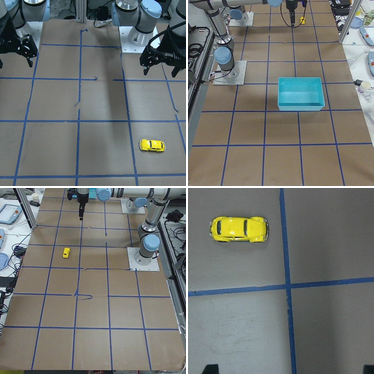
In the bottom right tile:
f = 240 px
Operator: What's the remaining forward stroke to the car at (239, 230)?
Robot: 300 mm
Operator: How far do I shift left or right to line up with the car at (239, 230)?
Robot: 73 mm left
